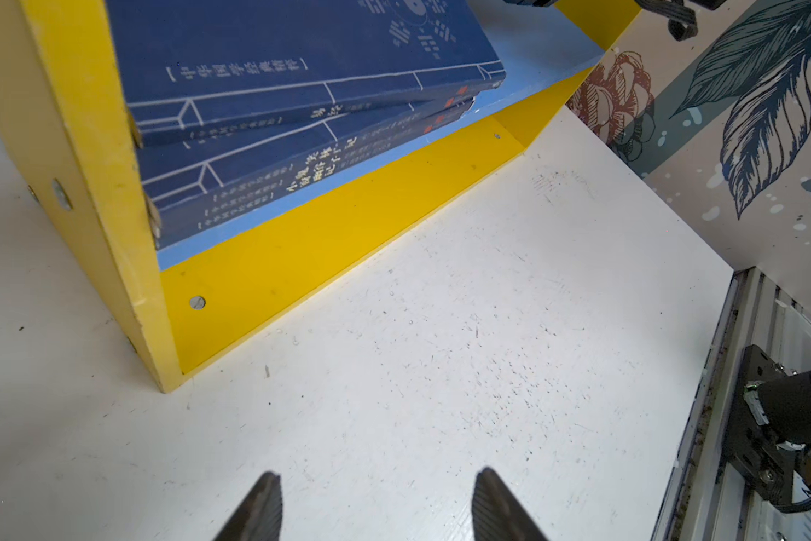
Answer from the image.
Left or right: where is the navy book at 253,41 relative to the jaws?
Left
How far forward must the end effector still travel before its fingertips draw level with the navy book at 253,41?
9.1 centimetres
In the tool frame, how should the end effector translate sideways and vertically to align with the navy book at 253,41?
4.2 centimetres to the left / 9.8 centimetres up
